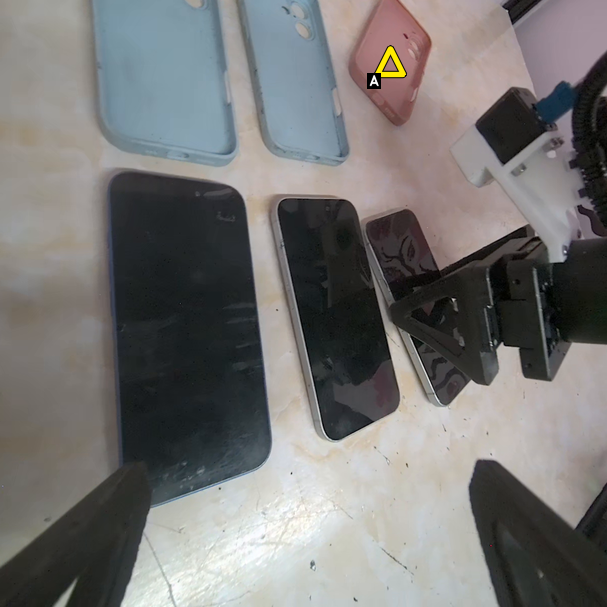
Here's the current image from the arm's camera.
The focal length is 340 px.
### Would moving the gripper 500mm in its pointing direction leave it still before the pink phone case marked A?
Nope

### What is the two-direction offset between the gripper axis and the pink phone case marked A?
Right 90mm and up 127mm

